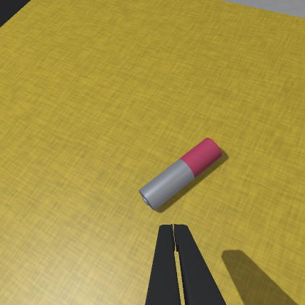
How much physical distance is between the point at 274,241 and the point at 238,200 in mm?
35

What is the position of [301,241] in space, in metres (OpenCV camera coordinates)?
(0.097, 0.058, 0.192)

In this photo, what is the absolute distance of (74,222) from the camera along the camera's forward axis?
0.223 metres

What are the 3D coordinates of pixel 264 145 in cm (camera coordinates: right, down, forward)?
(8.8, -0.6, 23.0)

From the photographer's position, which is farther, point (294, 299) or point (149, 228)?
point (149, 228)

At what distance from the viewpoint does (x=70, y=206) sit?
229 mm

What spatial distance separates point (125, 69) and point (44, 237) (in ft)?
0.553

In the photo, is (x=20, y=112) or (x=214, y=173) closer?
(x=214, y=173)

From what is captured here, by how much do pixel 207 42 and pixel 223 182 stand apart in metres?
0.152

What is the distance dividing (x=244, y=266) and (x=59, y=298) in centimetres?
12.1

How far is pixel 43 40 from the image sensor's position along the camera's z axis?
33.3 cm

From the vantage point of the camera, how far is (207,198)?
21.6 cm

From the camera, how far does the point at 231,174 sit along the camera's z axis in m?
0.222

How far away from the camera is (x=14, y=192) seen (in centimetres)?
24.3

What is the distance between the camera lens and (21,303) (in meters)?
0.200

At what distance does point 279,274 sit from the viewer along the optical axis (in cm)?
18.5
